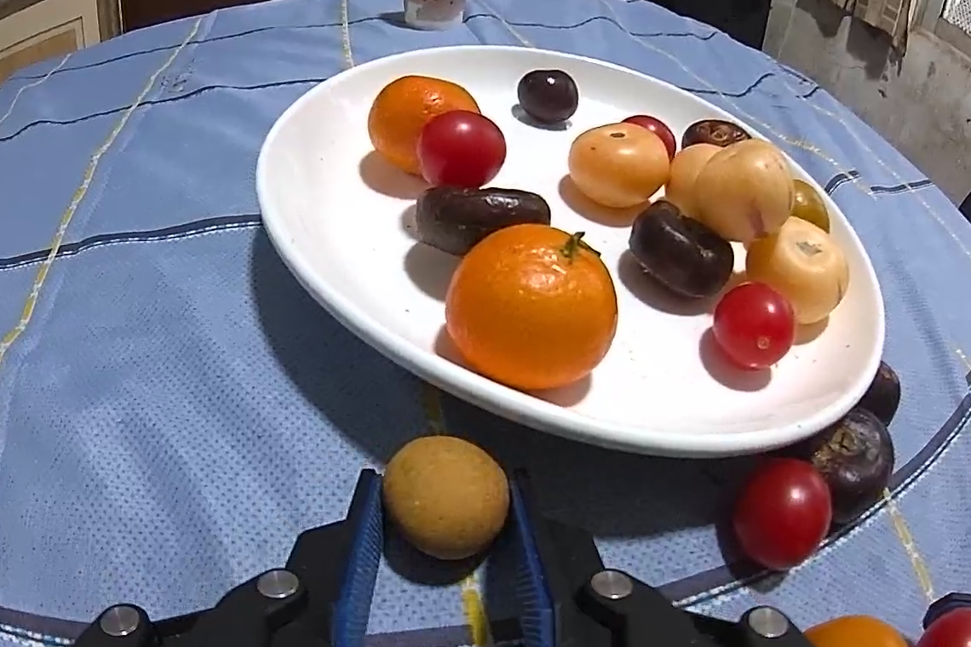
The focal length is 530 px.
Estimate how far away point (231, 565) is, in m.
0.12
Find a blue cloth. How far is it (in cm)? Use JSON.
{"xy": [110, 325], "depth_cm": 16.2}
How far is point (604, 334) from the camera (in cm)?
12.9
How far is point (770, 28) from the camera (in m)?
1.25
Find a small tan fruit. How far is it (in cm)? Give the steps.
Position in the image: (446, 508)
Edges: (392, 457), (498, 535)
Apparent size = √((498 − 392)² + (535 − 457)²) = 132 px
Physical size ≈ 2.9 cm
Depth = focal length × physical size / apparent size = 530 × 2.9 / 132 = 11.6 cm
